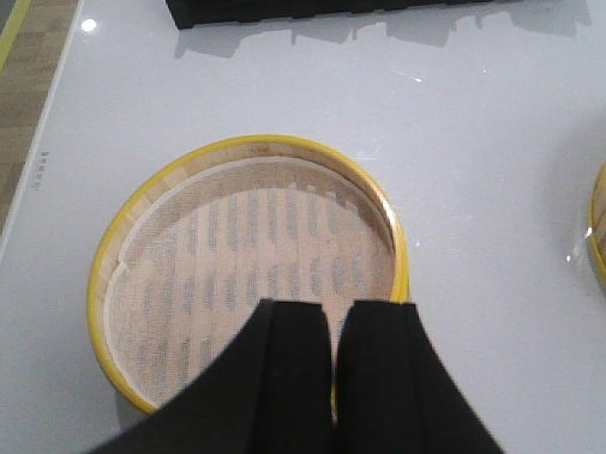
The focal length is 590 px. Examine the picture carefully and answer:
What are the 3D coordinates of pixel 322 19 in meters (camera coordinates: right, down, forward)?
(0.020, -0.213, 0.599)

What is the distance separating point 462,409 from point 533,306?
36.3 centimetres

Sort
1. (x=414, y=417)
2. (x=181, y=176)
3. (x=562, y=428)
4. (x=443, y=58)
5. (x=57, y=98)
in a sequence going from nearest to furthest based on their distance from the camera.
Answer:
(x=414, y=417)
(x=562, y=428)
(x=181, y=176)
(x=443, y=58)
(x=57, y=98)

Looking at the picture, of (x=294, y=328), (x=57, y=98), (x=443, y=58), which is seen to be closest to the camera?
(x=294, y=328)

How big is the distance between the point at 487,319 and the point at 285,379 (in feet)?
1.172

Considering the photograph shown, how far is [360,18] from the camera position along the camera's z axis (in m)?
0.592

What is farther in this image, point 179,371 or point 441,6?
point 441,6

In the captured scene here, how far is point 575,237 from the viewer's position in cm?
43.6

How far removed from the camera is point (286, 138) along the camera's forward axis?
458mm

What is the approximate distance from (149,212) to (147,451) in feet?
1.356

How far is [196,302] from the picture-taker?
0.445 meters

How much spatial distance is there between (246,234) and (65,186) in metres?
0.193

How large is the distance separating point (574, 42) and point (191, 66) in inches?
14.51

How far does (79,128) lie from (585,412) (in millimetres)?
493

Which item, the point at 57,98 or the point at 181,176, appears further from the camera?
the point at 57,98

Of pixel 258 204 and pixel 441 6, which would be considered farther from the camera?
pixel 441 6

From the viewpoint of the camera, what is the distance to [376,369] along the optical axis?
0.093 m

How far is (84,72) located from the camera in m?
0.615

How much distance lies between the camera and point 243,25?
614mm

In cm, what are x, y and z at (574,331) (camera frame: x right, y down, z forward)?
(18.8, 7.2, 40.3)

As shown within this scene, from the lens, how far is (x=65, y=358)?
0.464m

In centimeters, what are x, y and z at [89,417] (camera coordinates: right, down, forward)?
(-15.2, 13.6, 43.8)

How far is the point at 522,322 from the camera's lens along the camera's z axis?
0.413m
